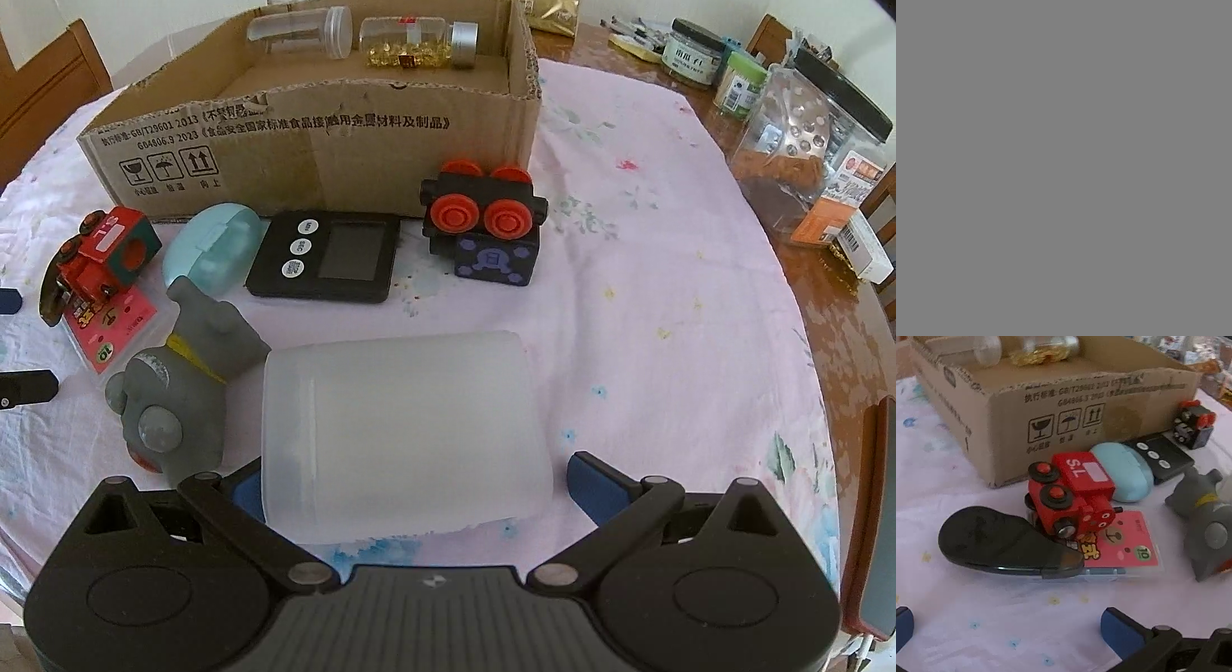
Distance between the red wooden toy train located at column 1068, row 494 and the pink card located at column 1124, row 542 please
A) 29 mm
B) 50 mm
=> B
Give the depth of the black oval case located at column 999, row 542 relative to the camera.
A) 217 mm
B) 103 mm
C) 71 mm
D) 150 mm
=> D
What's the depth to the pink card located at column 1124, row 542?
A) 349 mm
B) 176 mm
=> B
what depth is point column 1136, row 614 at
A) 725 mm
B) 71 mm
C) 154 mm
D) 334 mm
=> C
